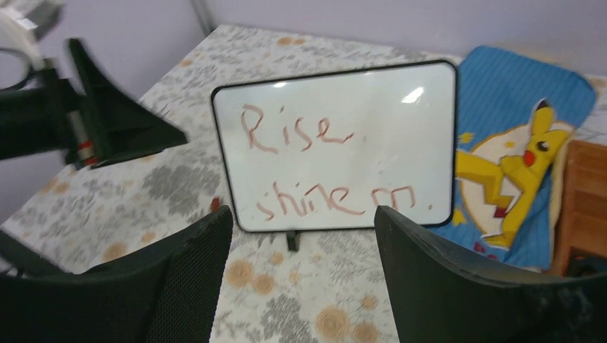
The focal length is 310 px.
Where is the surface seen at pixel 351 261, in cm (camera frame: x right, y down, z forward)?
(6.2, 12.0, 42.6)

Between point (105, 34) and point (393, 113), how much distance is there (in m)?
0.664

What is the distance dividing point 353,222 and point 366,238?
3.9 centimetres

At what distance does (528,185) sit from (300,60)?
0.522m

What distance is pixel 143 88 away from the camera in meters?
0.788

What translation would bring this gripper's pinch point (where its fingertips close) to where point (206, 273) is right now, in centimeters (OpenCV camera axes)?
(-3.5, 1.7, -3.9)

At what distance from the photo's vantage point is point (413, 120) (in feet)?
1.200

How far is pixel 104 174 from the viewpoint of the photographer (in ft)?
1.953

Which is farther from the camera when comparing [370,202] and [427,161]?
[370,202]

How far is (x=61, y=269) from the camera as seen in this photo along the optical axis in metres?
0.486

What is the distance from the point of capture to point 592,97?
51.1cm

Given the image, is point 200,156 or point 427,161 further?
point 200,156

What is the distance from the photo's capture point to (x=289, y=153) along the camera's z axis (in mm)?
401

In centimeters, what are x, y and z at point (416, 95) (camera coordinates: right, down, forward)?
(12.7, -9.2, 35.5)

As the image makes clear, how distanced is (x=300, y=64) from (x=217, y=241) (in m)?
0.654

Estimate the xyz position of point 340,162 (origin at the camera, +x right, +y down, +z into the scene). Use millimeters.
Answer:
(43, -16, 396)

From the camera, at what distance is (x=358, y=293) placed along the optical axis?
0.401 m

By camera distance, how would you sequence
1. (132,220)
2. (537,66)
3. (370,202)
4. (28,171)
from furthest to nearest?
(28,171) → (537,66) → (132,220) → (370,202)

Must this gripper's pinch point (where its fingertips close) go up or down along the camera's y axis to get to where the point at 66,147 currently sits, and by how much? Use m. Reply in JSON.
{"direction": "up", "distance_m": 0.041}

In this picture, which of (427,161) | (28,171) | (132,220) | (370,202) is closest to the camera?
(427,161)

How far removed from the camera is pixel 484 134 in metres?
0.511

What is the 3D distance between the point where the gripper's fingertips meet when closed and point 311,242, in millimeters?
312

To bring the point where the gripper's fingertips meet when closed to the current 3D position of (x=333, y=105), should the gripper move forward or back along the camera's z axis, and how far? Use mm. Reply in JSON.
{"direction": "forward", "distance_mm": 223}

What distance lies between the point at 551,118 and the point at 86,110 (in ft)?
2.023

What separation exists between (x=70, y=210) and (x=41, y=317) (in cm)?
64.0

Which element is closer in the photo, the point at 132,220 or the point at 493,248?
the point at 493,248

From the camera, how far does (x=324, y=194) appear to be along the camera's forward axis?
1.358ft
